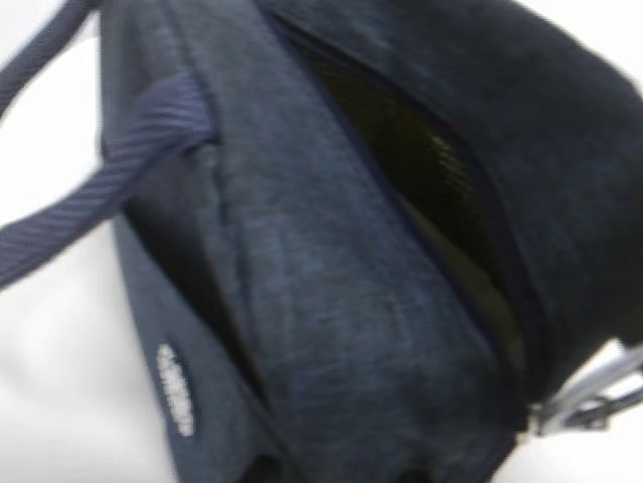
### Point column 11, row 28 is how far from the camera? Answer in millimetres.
about 315 millimetres

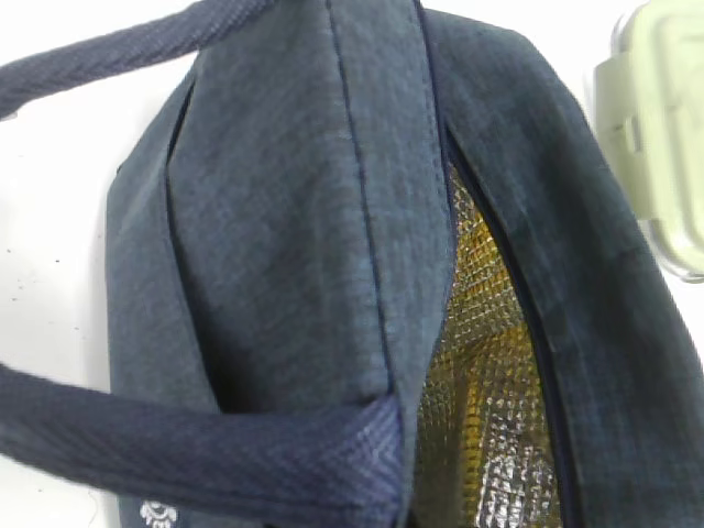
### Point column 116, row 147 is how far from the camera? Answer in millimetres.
about 308 millimetres

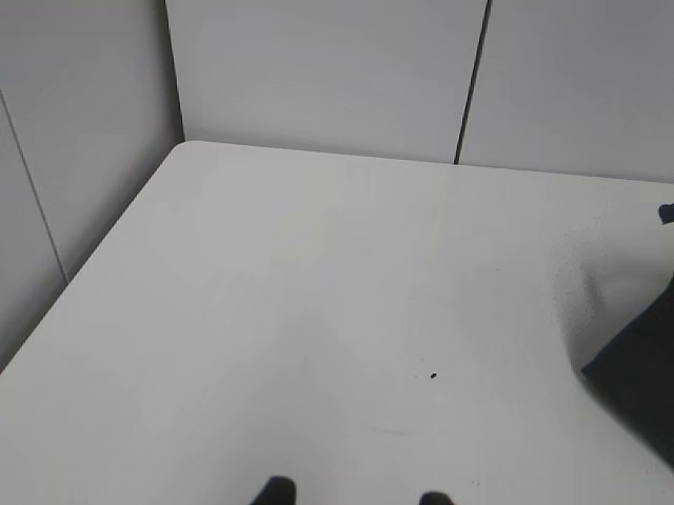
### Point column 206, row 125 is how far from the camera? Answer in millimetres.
about 709 millimetres

